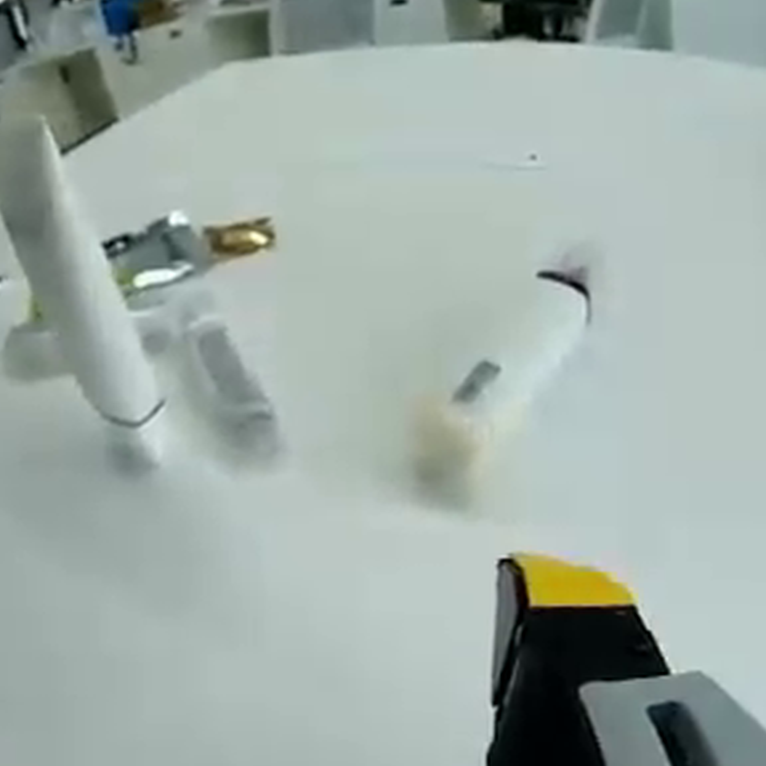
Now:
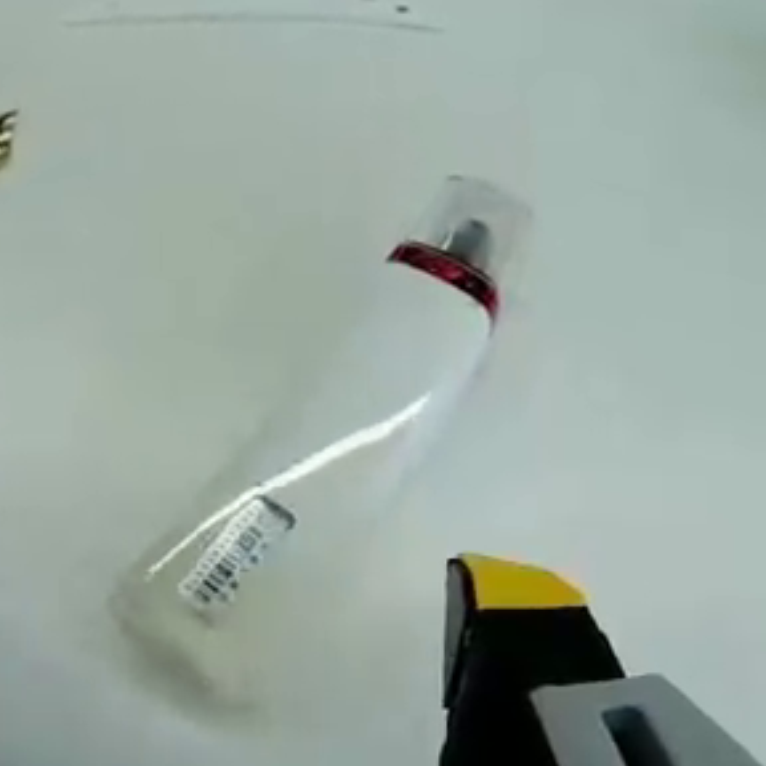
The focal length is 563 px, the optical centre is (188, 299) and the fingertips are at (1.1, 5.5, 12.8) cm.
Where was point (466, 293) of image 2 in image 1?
[571, 289]
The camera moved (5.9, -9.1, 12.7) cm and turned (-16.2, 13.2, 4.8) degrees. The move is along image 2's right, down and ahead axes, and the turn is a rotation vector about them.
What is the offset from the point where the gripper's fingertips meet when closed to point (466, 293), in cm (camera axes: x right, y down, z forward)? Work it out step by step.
Same point in image 1: (571, 289)
Lens distortion: noticeable, but triangulation still works here
With the camera's turn undone = (571, 289) rotated by (16.2, -13.2, -4.8) degrees = (409, 110)
Shift in y = 110 - 293 = -183 px
Pixels from centre = 110 - 299 = -189 px
Depth = (focal length · move down - pixels from centre · move ahead) / shift = (563 · (-9.1) - (-189) · 12.7) / (-183) = (-5123.3 - (-2400.3)) / (-183) = -2723 / (-183) = 14.9 cm
Right of the camera ≈ 8.1 cm
Down from the camera ≈ -0.2 cm
Offset = (right, down, depth) - fingertips = (8.1, -0.2, 14.9) - (1.1, 5.5, 12.8) = (7.0, -5.7, 2.1) cm
Would closing now pinch that exact spot? no
